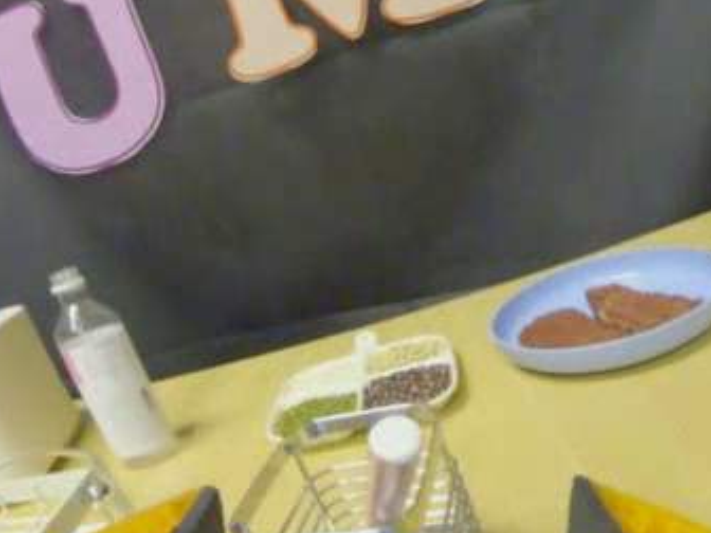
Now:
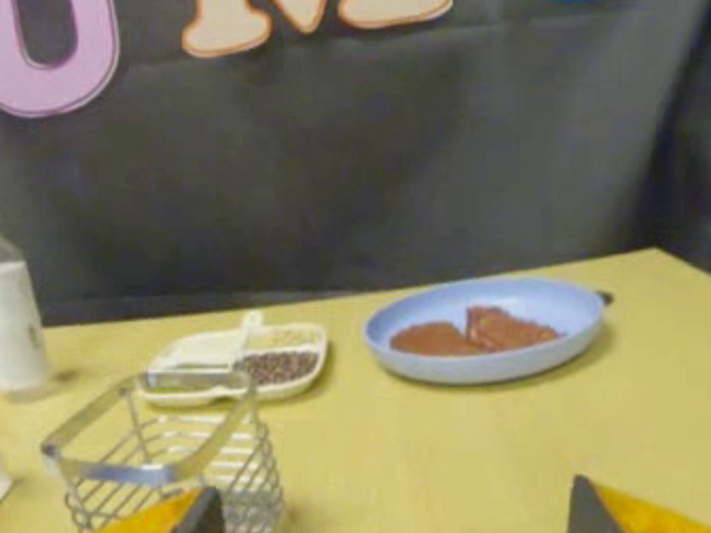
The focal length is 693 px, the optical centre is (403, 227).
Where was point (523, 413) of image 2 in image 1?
[683, 389]
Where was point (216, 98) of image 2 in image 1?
[272, 121]
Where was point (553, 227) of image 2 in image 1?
[643, 193]
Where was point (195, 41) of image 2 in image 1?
[242, 66]
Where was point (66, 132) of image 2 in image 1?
[125, 181]
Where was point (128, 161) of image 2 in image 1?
[198, 197]
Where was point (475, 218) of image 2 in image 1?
[563, 199]
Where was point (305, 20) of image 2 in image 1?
[351, 26]
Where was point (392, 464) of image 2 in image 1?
[572, 464]
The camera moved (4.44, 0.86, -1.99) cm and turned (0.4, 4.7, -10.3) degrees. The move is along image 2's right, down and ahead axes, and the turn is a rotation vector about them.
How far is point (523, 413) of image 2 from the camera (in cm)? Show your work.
In image 1: (683, 389)
Lens distortion: too large to triangulate
Depth: about 45.5 cm
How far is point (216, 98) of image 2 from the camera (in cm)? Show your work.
In image 1: (272, 121)
Lens distortion: too large to triangulate
Depth: about 93.1 cm
